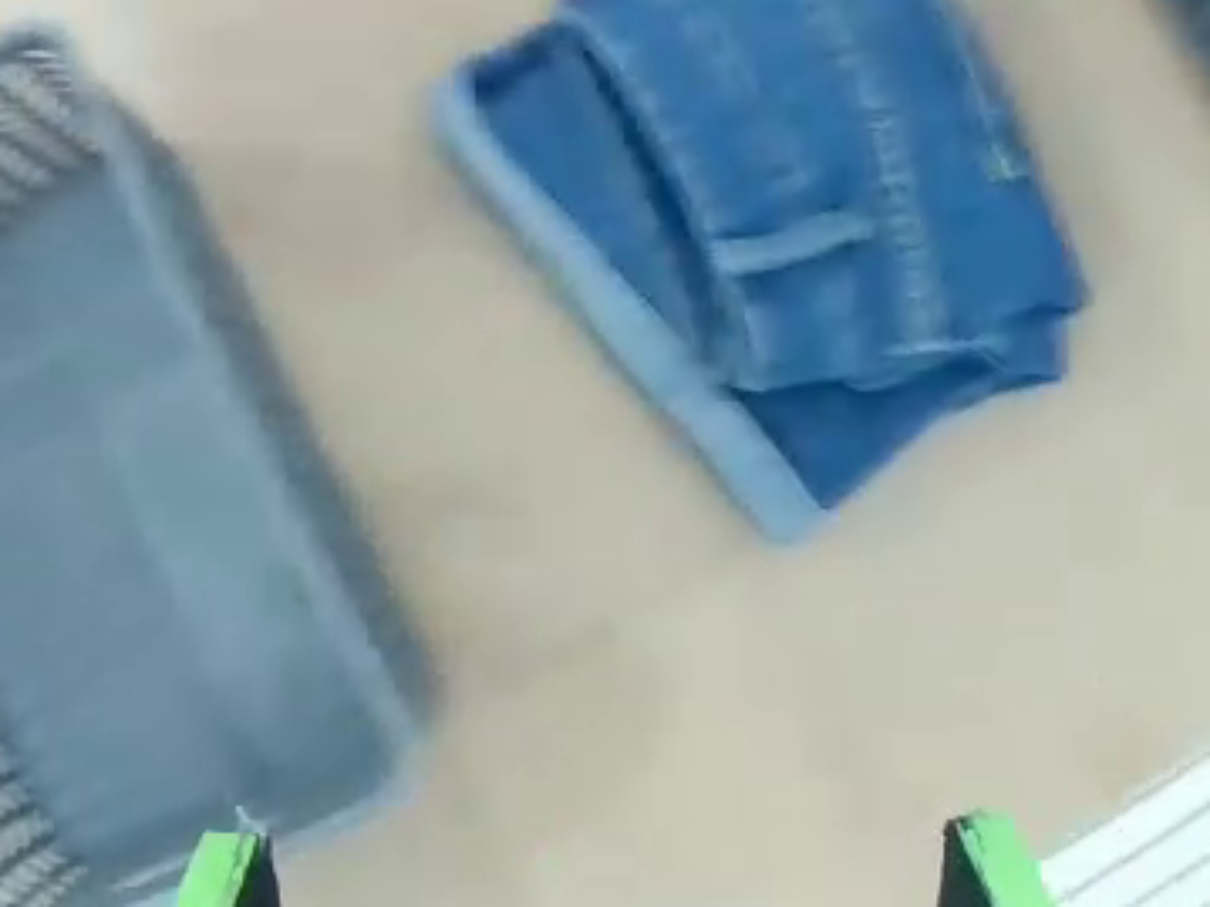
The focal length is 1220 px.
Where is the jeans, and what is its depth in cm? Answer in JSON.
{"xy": [787, 190], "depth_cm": 42.9}
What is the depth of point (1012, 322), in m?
0.445
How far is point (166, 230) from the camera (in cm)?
39.5
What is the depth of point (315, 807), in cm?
40.9
